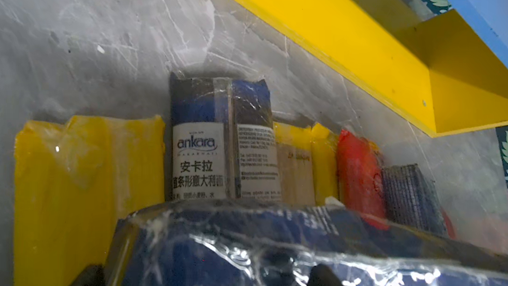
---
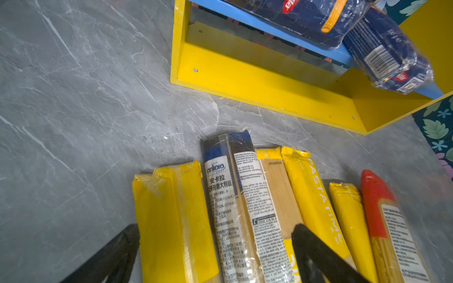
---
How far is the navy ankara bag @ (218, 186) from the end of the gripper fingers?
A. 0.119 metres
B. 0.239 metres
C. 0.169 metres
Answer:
A
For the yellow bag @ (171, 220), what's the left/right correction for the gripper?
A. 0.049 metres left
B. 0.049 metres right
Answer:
A
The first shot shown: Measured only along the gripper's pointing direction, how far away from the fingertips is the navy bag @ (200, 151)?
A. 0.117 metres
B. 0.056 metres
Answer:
A
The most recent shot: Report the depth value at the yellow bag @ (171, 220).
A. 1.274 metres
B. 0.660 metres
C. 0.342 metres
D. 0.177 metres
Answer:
D
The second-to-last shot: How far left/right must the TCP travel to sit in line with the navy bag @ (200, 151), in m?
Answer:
0.005 metres left
